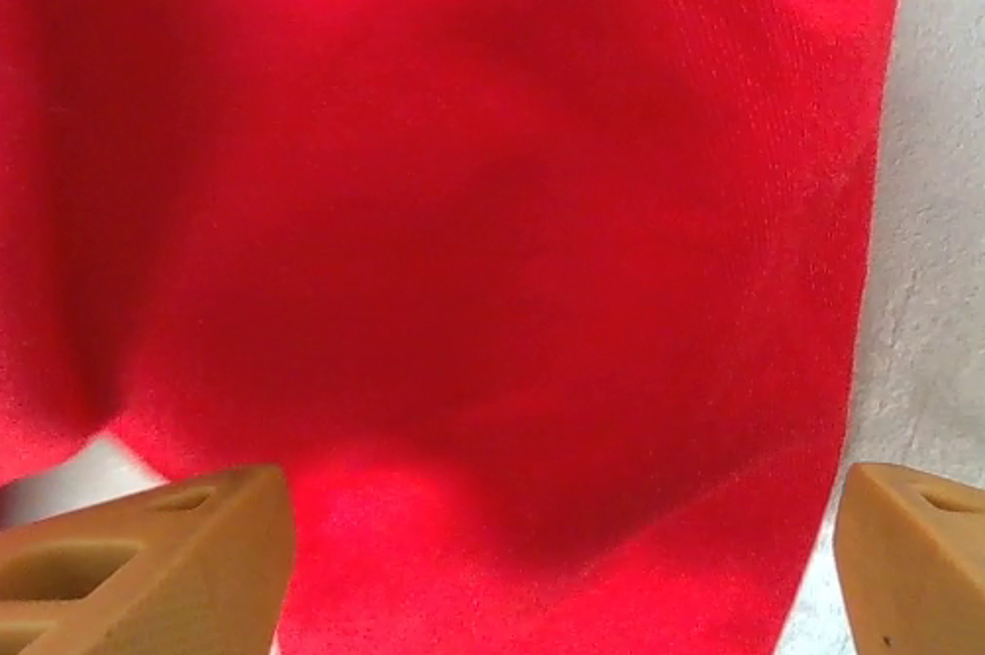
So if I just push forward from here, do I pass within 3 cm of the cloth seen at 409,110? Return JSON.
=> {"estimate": false}
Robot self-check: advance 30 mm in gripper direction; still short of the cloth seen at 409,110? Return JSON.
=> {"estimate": true}
